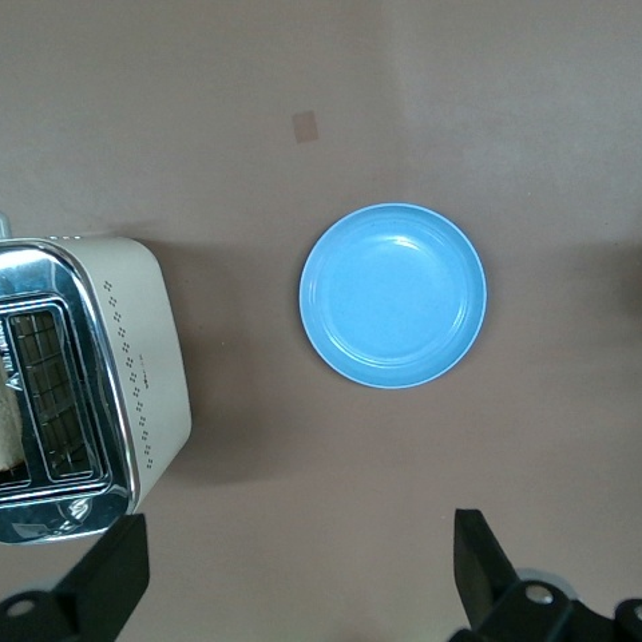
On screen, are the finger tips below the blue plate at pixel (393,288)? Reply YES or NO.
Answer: YES.
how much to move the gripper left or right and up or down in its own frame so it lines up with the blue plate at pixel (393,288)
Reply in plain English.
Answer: To center the blue plate at pixel (393,288) on the tool axis, the gripper moves 0.071 meters right and 0.068 meters up.
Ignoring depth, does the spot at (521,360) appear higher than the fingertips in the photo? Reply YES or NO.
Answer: YES.
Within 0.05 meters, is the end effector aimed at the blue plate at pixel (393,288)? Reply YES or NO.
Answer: NO
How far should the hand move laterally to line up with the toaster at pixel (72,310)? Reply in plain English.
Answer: The sideways correction needed to align the end effector with the toaster at pixel (72,310) is 0.192 meters left.
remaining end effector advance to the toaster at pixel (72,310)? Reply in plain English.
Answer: The along-axis distance from the fingertips to the toaster at pixel (72,310) works out to 0.235 meters.
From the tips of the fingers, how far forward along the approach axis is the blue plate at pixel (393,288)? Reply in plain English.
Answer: The approach-axis offset between the TCP and the blue plate at pixel (393,288) is 0.409 meters.
